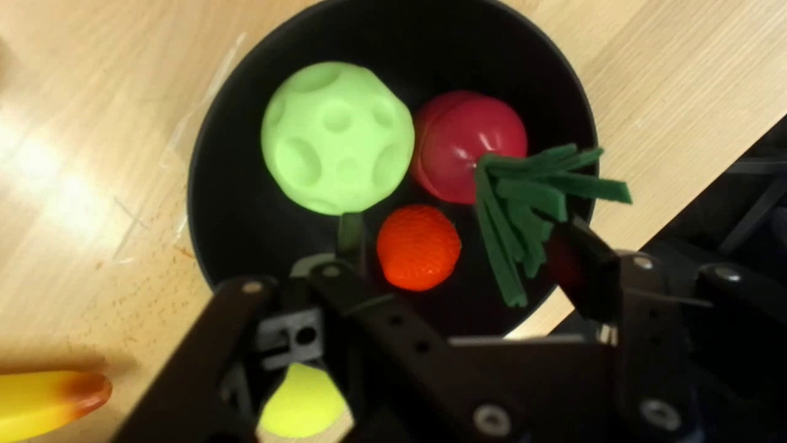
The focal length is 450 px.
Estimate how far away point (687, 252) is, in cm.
130.4
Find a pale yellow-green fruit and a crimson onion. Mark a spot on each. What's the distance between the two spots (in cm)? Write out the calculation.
Pale yellow-green fruit: at (339, 139), depth: about 17.0 cm
Crimson onion: at (471, 142), depth: about 18.7 cm
Offset across the image: about 5.3 cm
Depth offset = 18.7 - 17.0 = 1.7 cm
Distance = sqrt(offset across the image^2 + depth offset^2) = sqrt(5.3^2 + 1.7^2) = 5.6 cm
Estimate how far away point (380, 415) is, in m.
0.08
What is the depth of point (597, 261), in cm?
12.8
